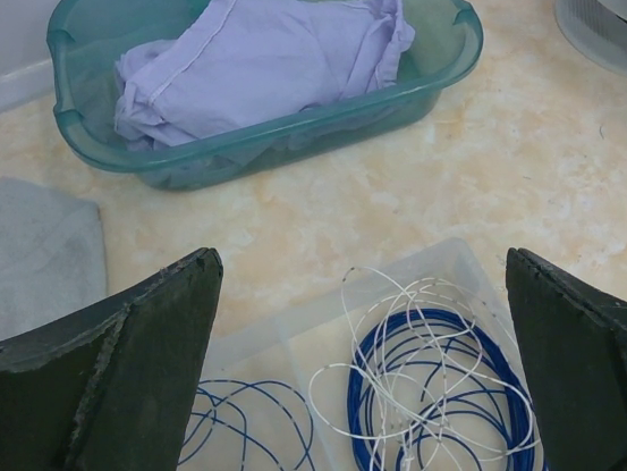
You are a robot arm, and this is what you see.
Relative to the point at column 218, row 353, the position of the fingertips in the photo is higher.
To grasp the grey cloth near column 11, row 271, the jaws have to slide left.
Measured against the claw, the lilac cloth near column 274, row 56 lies left.
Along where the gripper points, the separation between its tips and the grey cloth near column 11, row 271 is 4.7 inches.
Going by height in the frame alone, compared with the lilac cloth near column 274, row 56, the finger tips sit lower.
